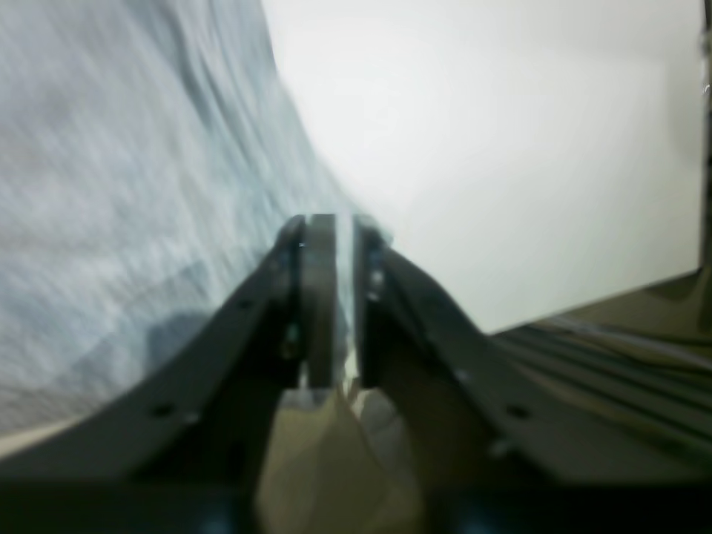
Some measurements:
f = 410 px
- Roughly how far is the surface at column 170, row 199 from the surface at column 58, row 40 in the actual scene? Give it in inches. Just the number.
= 2.2
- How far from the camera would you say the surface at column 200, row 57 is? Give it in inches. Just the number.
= 5.6
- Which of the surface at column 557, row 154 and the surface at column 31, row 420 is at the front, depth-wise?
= surface at column 31, row 420
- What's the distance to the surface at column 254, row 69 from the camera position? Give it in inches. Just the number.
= 5.9
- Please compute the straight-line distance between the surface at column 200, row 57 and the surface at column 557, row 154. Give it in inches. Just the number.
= 7.2
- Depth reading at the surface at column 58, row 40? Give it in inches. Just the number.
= 4.9
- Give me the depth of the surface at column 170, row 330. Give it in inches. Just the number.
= 5.9
